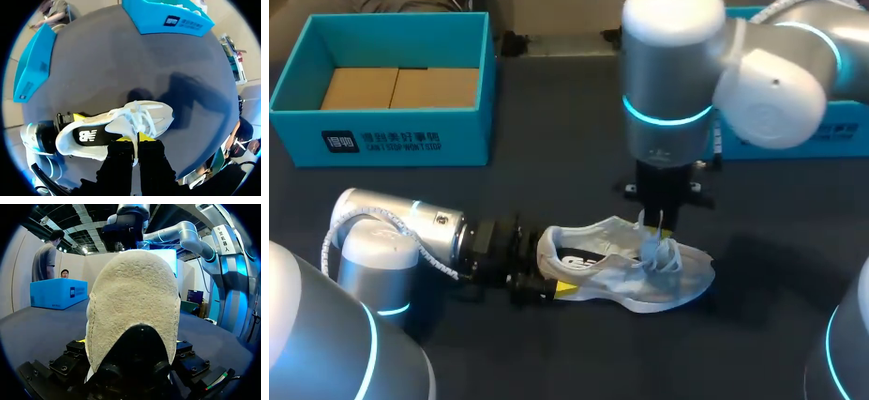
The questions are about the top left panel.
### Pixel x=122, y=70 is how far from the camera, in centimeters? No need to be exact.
23 cm

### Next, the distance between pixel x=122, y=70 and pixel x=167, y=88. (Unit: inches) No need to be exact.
5 in

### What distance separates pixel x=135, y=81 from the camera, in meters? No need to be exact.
0.23 m

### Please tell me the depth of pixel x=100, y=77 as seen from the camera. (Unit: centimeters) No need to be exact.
23 cm

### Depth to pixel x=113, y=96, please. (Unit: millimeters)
229 mm

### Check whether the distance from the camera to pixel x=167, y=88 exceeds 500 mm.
no

